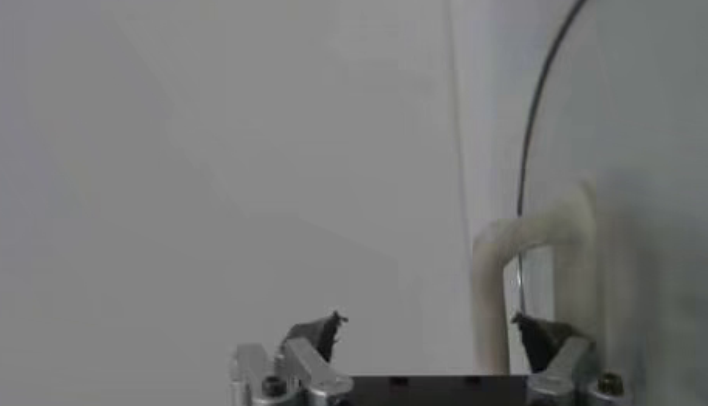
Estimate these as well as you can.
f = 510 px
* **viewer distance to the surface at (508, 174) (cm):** 35.0
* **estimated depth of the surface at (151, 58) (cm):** 50.8
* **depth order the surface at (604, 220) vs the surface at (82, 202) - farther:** surface at (82, 202)
